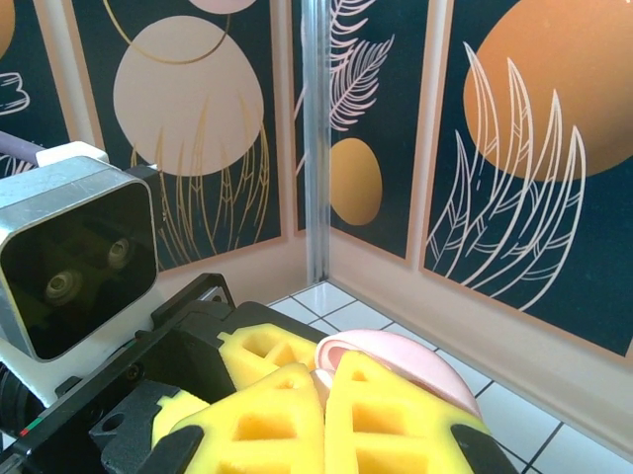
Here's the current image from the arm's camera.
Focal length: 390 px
Q: Give me the depth of the spot at x=492, y=168. (in cm)
A: 55.4 centimetres.
Q: Give me the depth of the spot at x=421, y=127. (in cm)
A: 62.8 centimetres.
Q: Give me the depth of the spot at x=538, y=267. (in cm)
A: 53.7 centimetres.
Q: Give me the depth of the spot at x=58, y=273. (in cm)
A: 9.3 centimetres.
Q: Give me the depth of the spot at x=611, y=108. (in cm)
A: 42.7 centimetres.
Q: Give me the depth of the spot at x=205, y=36. (in cm)
A: 62.8 centimetres.
Q: What distance is there between the spot at x=147, y=287 and the spot at x=492, y=168? (in cm)
A: 53.9 centimetres.
Q: Estimate the distance that separates the spot at x=611, y=108 and the spot at x=205, y=36. (in cm)
A: 57.5 centimetres.
